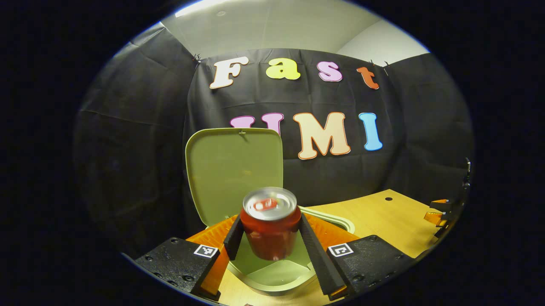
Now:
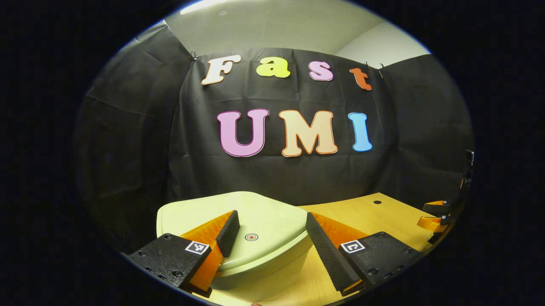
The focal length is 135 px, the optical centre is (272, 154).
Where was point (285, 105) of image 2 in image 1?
[298, 107]
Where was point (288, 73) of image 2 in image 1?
[298, 74]
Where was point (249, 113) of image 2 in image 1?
[263, 117]
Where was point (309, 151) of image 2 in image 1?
[324, 153]
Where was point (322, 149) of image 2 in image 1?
[336, 150]
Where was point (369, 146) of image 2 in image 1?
[380, 145]
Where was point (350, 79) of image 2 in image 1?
[358, 78]
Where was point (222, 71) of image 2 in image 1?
[230, 74]
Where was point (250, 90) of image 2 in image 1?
[262, 93]
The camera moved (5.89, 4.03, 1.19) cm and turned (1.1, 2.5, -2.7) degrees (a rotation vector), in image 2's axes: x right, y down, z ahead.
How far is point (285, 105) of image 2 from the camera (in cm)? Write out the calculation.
Same point in image 1: (298, 107)
Lens distortion: too large to triangulate
Depth by eye ≈ 74.6 cm
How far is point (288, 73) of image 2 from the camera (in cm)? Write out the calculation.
Same point in image 1: (298, 74)
Lens distortion: too large to triangulate
Depth by eye ≈ 76.0 cm
